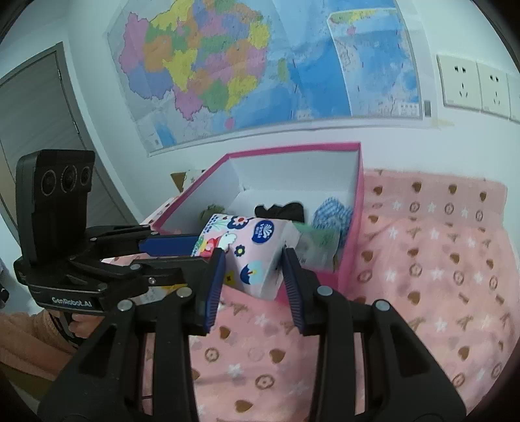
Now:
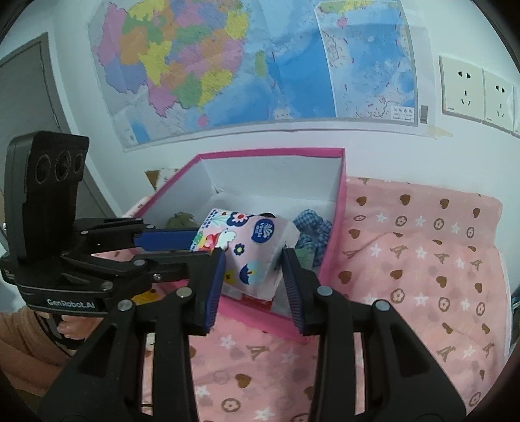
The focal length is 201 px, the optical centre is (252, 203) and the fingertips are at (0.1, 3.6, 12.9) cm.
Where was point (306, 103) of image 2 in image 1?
[324, 104]
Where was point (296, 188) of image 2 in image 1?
[319, 180]
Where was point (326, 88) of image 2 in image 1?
[341, 90]
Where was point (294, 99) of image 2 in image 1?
[314, 101]
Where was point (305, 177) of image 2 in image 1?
[327, 169]
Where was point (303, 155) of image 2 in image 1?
[323, 150]
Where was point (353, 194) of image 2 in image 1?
[370, 185]
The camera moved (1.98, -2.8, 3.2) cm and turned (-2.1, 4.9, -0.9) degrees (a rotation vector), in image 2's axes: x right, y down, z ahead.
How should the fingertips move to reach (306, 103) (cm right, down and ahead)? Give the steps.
In image 1: (324, 104)
Lens distortion: too large to triangulate
Depth ≈ 27.5 cm
Right of the camera ≈ 8.4 cm
Down from the camera ≈ -15.6 cm
From the fingertips = (right, down, depth) − fingertips = (8.4, -15.6, 27.5) − (0.1, 3.6, 12.9) = (8.3, -19.2, 14.6) cm
Would closing now pinch that exact spot? no
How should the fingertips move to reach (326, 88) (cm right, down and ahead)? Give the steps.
In image 1: (341, 90)
Lens distortion: too large to triangulate
Depth ≈ 24.4 cm
Right of the camera ≈ 10.9 cm
Down from the camera ≈ -16.9 cm
From the fingertips = (right, down, depth) − fingertips = (10.9, -16.9, 24.4) − (0.1, 3.6, 12.9) = (10.8, -20.5, 11.5) cm
Would closing now pinch that exact spot? no
